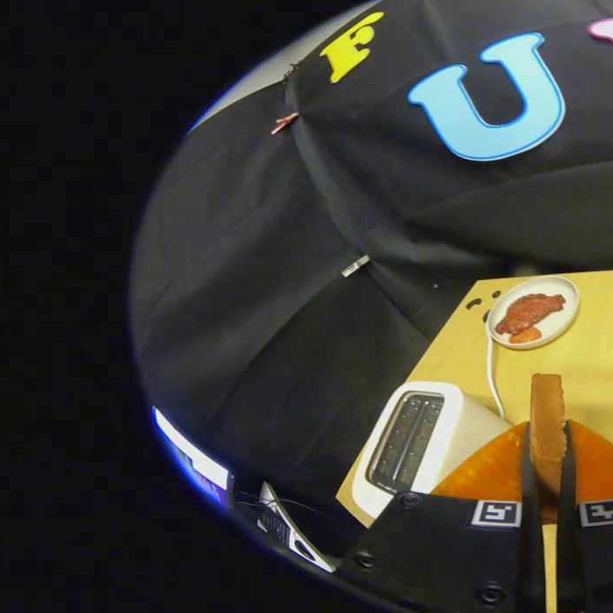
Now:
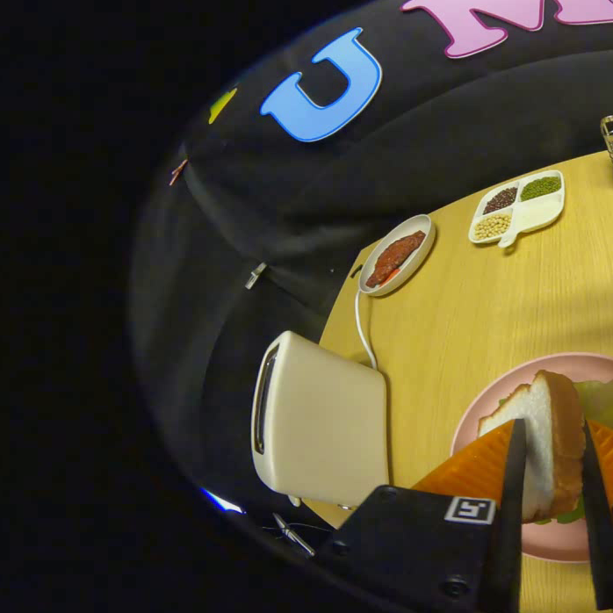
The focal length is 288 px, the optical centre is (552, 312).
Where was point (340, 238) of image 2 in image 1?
[457, 260]
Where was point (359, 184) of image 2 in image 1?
[500, 221]
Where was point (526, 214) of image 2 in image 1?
out of view
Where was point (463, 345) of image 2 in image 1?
[608, 431]
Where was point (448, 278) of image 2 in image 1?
[594, 359]
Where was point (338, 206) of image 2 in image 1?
[468, 232]
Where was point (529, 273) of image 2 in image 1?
out of view
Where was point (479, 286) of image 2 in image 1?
out of view
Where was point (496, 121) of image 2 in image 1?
out of view
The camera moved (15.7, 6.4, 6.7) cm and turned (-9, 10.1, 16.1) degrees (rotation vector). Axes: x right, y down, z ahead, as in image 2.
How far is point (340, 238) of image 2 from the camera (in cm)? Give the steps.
Same point in image 1: (457, 260)
Lens distortion: too large to triangulate
Depth by eye ≈ 67.4 cm
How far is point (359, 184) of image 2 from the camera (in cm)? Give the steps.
Same point in image 1: (500, 221)
Lens distortion: too large to triangulate
Depth by eye ≈ 52.9 cm
